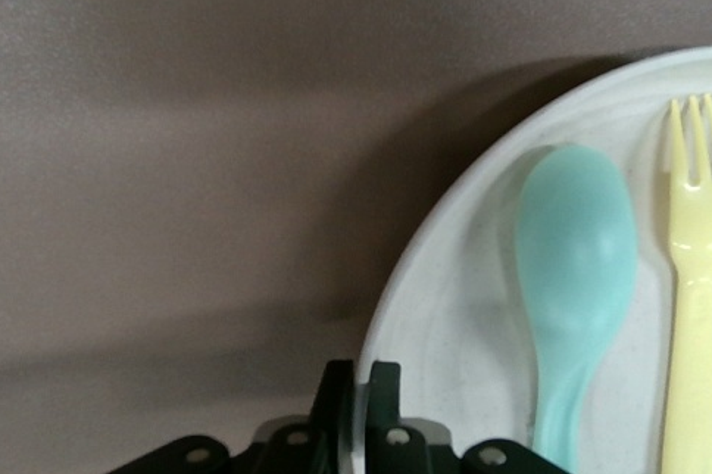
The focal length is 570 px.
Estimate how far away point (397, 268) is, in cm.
14.9
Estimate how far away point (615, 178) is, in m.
0.158
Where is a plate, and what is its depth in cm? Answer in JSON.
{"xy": [447, 320], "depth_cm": 17.0}
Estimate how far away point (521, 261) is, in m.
0.159
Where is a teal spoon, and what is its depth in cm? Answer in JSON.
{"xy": [575, 228], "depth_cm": 15.1}
